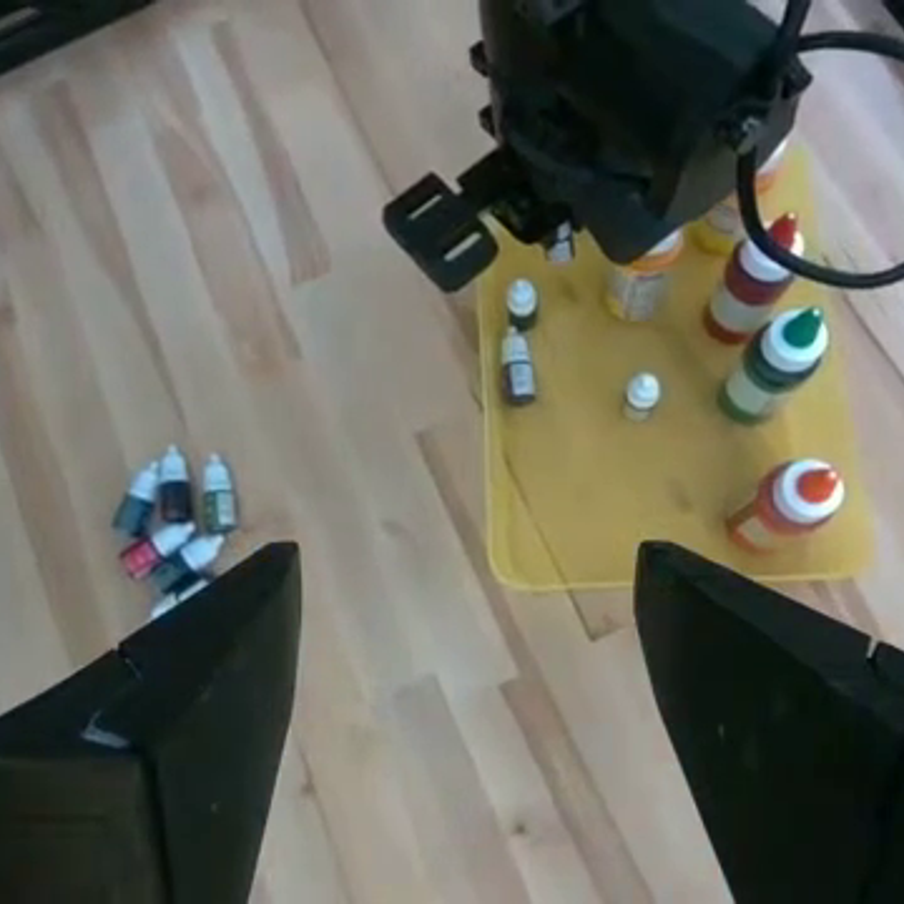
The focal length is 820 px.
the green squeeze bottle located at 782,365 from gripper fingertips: 34.3 cm
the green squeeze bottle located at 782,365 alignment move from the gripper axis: right: 17.3 cm, down: 4.8 cm
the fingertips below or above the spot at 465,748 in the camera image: above
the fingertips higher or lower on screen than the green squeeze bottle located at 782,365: lower
